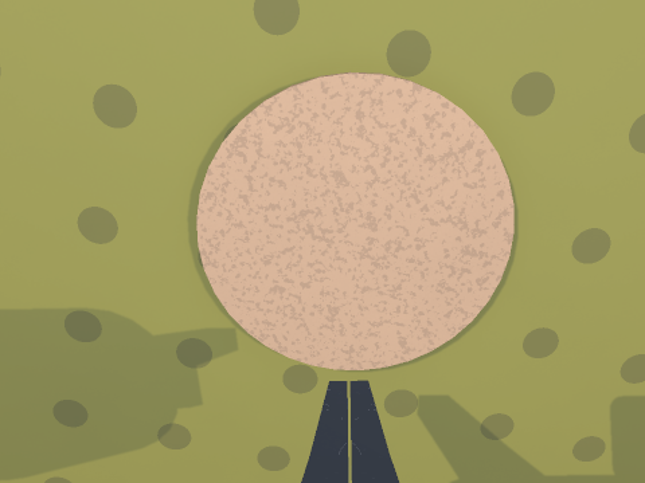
Looking through the camera, the spot at pixel <67, 431> is about 20.2 cm away.
The coaster seen at <355, 222> is at a depth of 16.5 cm.
Between the spot at pixel <368, 101> and the spot at pixel <526, 459>, the one that lies farther from the camera is the spot at pixel <526, 459>.
The camera sees the spot at pixel <274, 18> at a depth of 14.7 cm.
From the viewpoint of this photo, the spot at pixel <309, 336> is 18.1 cm away.
The estimated depth of the spot at pixel <39, 392> from the camera is 19.6 cm.
The distance separating the coaster seen at <355, 222> and the spot at pixel <546, 239> is roughly 6.3 cm.
The distance from the camera to the spot at pixel <546, 239> comes out to 17.1 cm.
